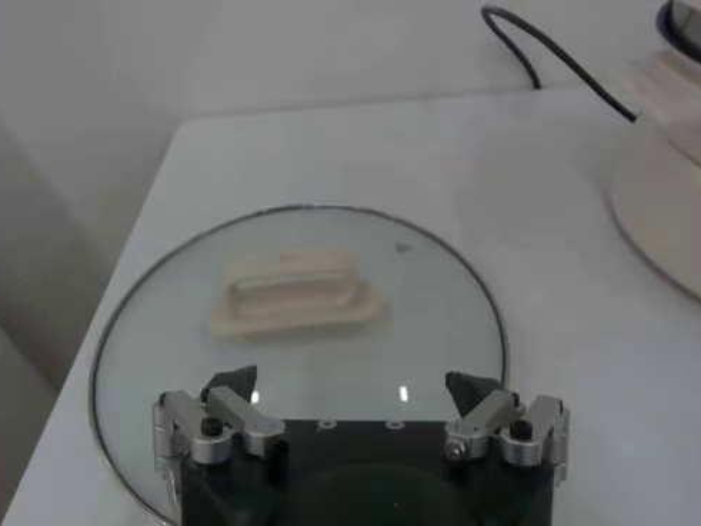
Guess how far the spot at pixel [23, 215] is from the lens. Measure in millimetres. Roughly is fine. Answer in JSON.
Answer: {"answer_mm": 605}
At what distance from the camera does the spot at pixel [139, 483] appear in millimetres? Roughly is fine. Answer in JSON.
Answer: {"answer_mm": 252}
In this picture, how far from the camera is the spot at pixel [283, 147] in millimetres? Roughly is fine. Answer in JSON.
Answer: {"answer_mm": 520}
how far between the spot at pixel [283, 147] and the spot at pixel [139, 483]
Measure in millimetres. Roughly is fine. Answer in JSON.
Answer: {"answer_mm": 368}
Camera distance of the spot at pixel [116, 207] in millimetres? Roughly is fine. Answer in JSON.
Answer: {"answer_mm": 622}
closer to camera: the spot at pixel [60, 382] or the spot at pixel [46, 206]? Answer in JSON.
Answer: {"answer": "spot at pixel [46, 206]"}
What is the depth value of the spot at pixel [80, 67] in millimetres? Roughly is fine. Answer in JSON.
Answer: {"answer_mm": 513}
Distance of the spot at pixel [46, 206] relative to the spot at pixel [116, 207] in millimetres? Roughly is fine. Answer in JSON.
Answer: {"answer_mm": 89}
